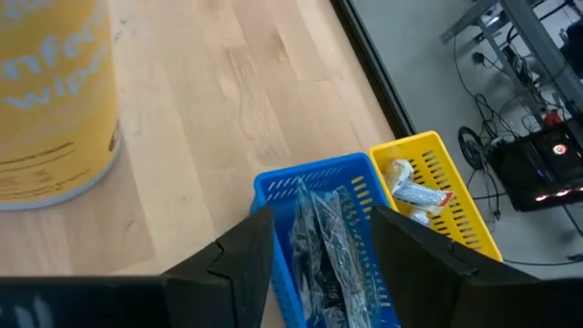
Input: Which sits further from the lens, pixel (x=249, y=312) or the blue bin @ (x=313, y=197)?
Output: The blue bin @ (x=313, y=197)
Input: Is pixel (x=19, y=125) less than 20 centimetres out from the lens? Reply YES or NO.
Output: YES
Input: Which is the more distant of pixel (x=230, y=259) and pixel (x=432, y=117)?
Output: Pixel (x=432, y=117)
Input: What's the camera's distance to pixel (x=210, y=158)? A rough figure will do. Write numbers in words.
Output: Twenty-five centimetres
Input: How far into the scene is pixel (x=424, y=73), counting from the camera? A rough figure will do. Write numbers in words.
Output: Two hundred ten centimetres
Input: Find the distance between pixel (x=560, y=141) and the camera. A rough figure will do. Write numbers in words.
Output: One hundred seventy-five centimetres
Input: Please estimate how far the blue bin @ (x=313, y=197) lies from pixel (x=210, y=158). A rough figure will do. Write numbers in words.
Output: Ten centimetres
